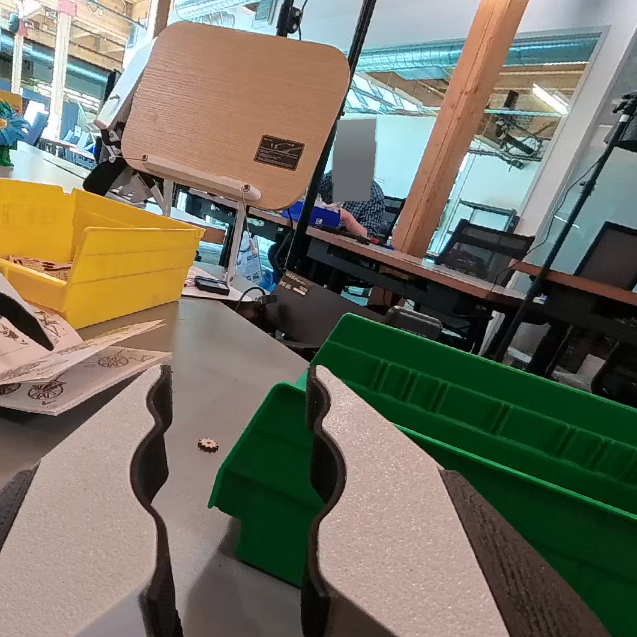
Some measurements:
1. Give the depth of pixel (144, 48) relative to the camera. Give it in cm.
127cm
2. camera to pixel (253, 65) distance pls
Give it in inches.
32in
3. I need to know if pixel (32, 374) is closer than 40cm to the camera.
yes
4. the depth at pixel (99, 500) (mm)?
77mm
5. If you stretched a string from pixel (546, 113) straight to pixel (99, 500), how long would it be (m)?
5.19m
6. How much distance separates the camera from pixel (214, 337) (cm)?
58cm
